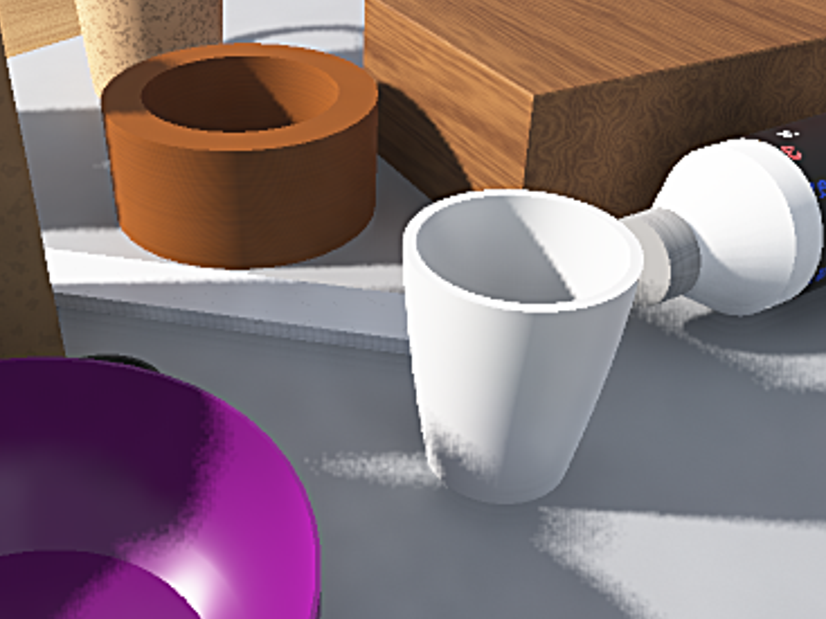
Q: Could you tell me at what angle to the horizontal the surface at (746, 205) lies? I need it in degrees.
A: 46 degrees
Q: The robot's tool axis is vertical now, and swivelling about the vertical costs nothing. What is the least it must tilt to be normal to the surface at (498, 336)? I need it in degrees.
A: 86 degrees
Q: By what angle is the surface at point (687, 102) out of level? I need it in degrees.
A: 90 degrees
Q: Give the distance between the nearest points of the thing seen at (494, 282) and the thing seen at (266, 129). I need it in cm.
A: 9.4 centimeters
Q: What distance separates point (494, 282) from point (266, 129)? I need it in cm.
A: 18.6 centimeters
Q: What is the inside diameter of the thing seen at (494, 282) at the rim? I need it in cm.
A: 5.3 centimeters
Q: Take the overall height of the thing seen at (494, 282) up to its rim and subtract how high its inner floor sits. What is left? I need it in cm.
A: 6.5 centimeters
